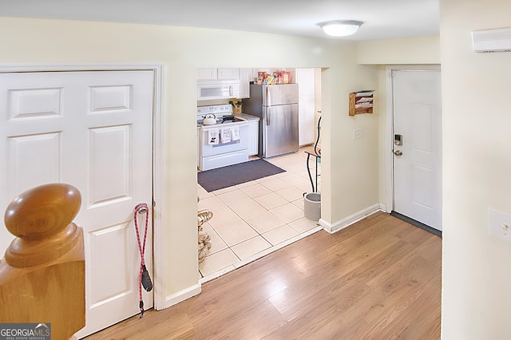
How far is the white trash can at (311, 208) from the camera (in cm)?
375.2
